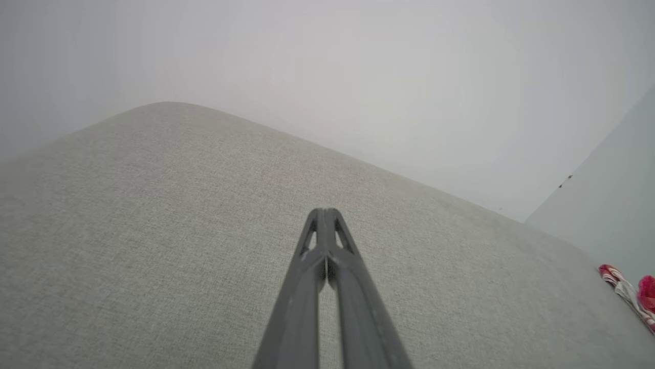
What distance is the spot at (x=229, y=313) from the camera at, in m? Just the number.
0.186
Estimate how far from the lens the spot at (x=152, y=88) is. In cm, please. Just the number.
60.3
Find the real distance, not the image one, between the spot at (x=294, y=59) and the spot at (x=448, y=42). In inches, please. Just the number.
13.0
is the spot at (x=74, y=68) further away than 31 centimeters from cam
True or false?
true
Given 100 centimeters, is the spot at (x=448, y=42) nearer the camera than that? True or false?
true
